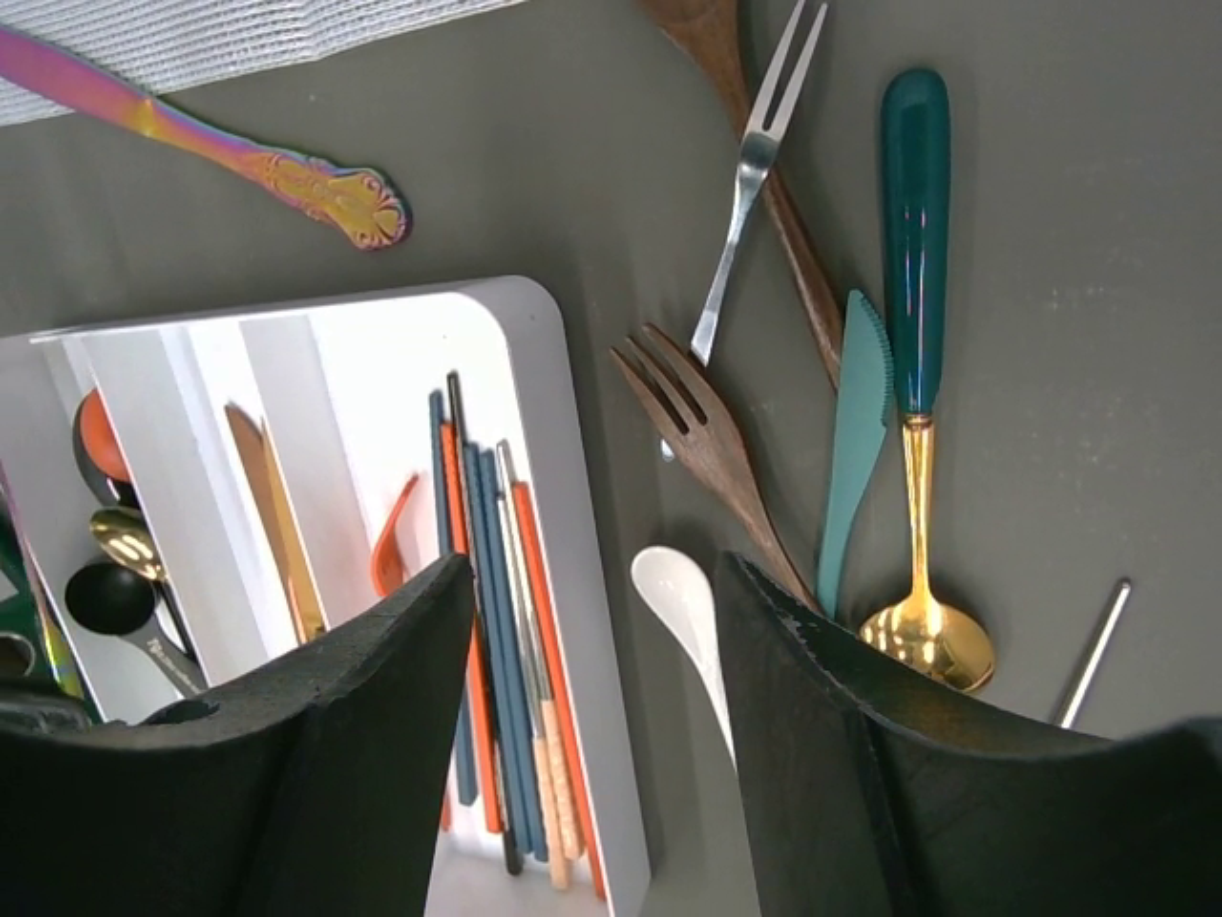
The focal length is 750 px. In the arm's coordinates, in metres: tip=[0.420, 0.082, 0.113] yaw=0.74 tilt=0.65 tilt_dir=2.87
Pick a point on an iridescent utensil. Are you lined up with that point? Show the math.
Iridescent utensil: pixel (358, 201)
Where the gripper would land if it went straight down: (703, 444)
Gap right in the picture ≈ -0.121 m
Gap up in the picture ≈ 0.068 m
Picture right, in the arm's axes = (cos(yaw), sin(yaw)) = (cos(0.74), sin(0.74)) = (0.738, 0.674)
Picture up, in the arm's axes = (-sin(yaw), cos(yaw)) = (-0.674, 0.738)
Move = gap right × picture right + gap up × picture up = -0.121 × (0.738, 0.674) + 0.068 × (-0.674, 0.738) = (-0.135, -0.031) m
New position = tip + move = (0.420, 0.082) + (-0.135, -0.031) = (0.285, 0.051) m
Distance to move = √((-0.135)² + (-0.031)²) = 0.139 m
Lined up (within 0.02 m)? 0.139 ≥ 0.02, so no
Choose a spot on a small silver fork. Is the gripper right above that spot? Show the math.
Small silver fork: pixel (760, 142)
Where the gripper would land if it went straight down: (703, 444)
Gap right in the picture ≈ 0.012 m
Gap up in the picture ≈ 0.084 m
Picture right, in the arm's axes = (cos(yaw), sin(yaw)) = (cos(0.74), sin(0.74)) = (0.738, 0.674)
Picture up, in the arm's axes = (-sin(yaw), cos(yaw)) = (-0.674, 0.738)
Move = gap right × picture right + gap up × picture up = 0.012 × (0.738, 0.674) + 0.084 × (-0.674, 0.738) = (-0.048, 0.070) m
New position = tip + move = (0.420, 0.082) + (-0.048, 0.070) = (0.372, 0.152) m
Distance to move = √((-0.048)² + 0.070²) = 0.085 m
Lined up (within 0.02 m)? 0.085 ≥ 0.02, so no
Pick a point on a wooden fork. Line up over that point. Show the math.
Wooden fork: pixel (673, 390)
Where the gripper would land if it went straight down: (703, 444)
Gap right in the picture ≈ -0.010 m
Gap up in the picture ≈ 0.016 m
Picture right, in the arm's axes = (cos(yaw), sin(yaw)) = (cos(0.74), sin(0.74)) = (0.738, 0.674)
Picture up, in the arm's axes = (-sin(yaw), cos(yaw)) = (-0.674, 0.738)
Move = gap right × picture right + gap up × picture up = -0.010 × (0.738, 0.674) + 0.016 × (-0.674, 0.738) = (-0.018, 0.005) m
New position = tip + move = (0.420, 0.082) + (-0.018, 0.005) = (0.402, 0.087) m
Distance to move = √((-0.018)² + 0.005²) = 0.019 m
Lined up to begin with (within 0.02 m)? 0.019 < 0.02, so yes
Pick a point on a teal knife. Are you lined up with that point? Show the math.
Teal knife: pixel (867, 371)
Where the gripper would land if it went straight down: (703, 444)
Gap right in the picture ≈ 0.045 m
Gap up in the picture ≈ 0.027 m
Picture right, in the arm's axes = (cos(yaw), sin(yaw)) = (cos(0.74), sin(0.74)) = (0.738, 0.674)
Picture up, in the arm's axes = (-sin(yaw), cos(yaw)) = (-0.674, 0.738)
Move = gap right × picture right + gap up × picture up = 0.045 × (0.738, 0.674) + 0.027 × (-0.674, 0.738) = (0.015, 0.050) m
New position = tip + move = (0.420, 0.082) + (0.015, 0.050) = (0.435, 0.132) m
Distance to move = √(0.015² + 0.050²) = 0.052 m
Lined up (within 0.02 m)? 0.052 ≥ 0.02, so no
